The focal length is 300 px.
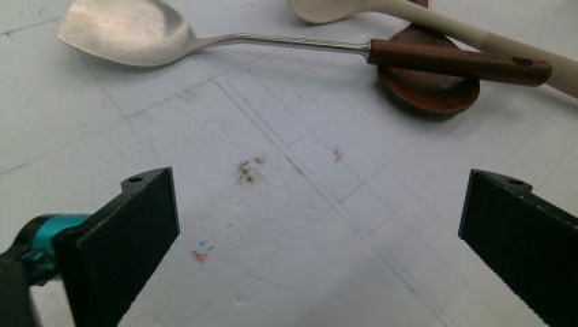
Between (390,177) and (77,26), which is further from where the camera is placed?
(77,26)

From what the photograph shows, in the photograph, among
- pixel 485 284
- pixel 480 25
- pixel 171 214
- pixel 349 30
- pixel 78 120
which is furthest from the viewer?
pixel 480 25

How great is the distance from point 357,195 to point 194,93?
12.8 centimetres

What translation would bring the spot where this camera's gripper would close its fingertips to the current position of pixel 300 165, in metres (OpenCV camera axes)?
(-0.003, -0.006, 0.066)

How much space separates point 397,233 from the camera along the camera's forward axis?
0.162m

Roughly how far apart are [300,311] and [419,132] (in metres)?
0.139

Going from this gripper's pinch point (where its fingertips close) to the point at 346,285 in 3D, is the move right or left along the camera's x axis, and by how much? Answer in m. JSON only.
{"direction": "right", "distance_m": 0.019}

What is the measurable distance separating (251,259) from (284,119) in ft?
0.308

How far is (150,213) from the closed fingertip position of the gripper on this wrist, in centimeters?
5.8

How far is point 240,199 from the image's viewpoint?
0.539 ft

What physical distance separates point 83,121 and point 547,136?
0.315 m

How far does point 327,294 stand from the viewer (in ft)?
0.465

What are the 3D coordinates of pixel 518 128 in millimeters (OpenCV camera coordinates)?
(167, -25, 214)

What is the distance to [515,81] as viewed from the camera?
202 millimetres

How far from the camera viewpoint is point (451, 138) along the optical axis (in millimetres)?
203

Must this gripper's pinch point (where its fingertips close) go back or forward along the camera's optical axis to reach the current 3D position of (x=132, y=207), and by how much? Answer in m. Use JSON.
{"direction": "back", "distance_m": 0.042}

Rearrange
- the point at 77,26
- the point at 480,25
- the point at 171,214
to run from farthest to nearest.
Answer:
the point at 480,25 > the point at 77,26 > the point at 171,214

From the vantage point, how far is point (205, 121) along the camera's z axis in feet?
0.626

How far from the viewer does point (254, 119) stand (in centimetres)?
19.6

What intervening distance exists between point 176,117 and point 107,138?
42 mm

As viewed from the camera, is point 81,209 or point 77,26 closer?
point 81,209

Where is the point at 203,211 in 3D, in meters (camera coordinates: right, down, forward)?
(-0.046, 0.026, 0.159)

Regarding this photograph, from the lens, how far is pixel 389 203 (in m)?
0.171

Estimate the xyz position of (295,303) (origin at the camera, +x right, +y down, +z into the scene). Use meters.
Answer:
(0.003, 0.066, 0.139)

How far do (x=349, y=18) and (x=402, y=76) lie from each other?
0.293 feet

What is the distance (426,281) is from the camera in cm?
14.9
